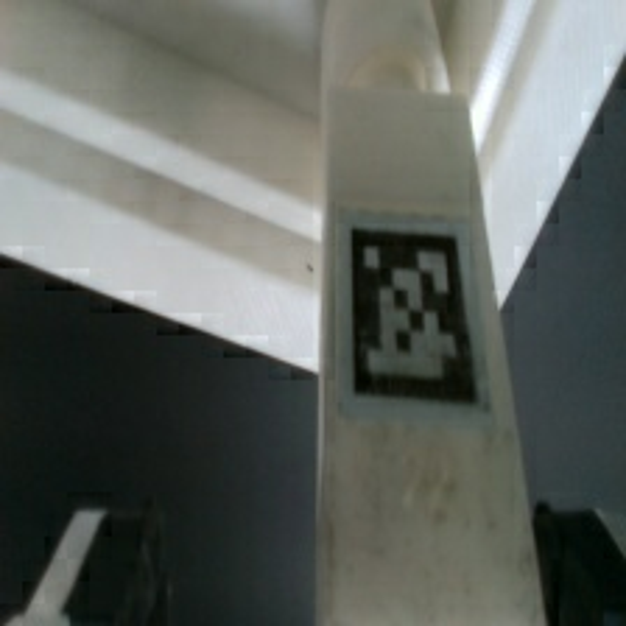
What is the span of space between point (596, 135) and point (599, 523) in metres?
0.098

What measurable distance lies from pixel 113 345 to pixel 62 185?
0.068 meters

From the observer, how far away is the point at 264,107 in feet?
0.451

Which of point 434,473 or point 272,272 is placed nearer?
point 434,473

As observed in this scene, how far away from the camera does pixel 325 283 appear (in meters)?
0.082

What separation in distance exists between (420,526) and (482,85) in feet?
0.247

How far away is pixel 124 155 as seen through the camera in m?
0.122

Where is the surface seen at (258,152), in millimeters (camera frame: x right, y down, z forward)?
(-17, -26, 130)

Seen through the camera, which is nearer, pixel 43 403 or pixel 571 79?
pixel 571 79

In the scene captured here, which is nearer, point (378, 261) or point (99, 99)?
point (378, 261)

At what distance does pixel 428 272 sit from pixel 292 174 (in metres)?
0.060

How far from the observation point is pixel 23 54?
118 millimetres

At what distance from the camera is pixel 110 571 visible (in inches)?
2.77

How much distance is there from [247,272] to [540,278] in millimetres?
114

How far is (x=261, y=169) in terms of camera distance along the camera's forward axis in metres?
0.128

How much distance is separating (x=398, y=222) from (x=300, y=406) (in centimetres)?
12.3

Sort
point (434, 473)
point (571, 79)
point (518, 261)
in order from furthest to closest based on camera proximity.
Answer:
point (518, 261), point (571, 79), point (434, 473)

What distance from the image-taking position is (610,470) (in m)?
0.221

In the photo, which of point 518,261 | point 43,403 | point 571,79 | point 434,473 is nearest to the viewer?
point 434,473

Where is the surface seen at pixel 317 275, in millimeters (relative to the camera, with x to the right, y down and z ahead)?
(0, -6, 142)

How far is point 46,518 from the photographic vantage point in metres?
0.238

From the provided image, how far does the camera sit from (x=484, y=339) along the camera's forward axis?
0.077 metres

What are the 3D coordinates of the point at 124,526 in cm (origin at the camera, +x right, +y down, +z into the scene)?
(-3.3, 2.1, 7.7)
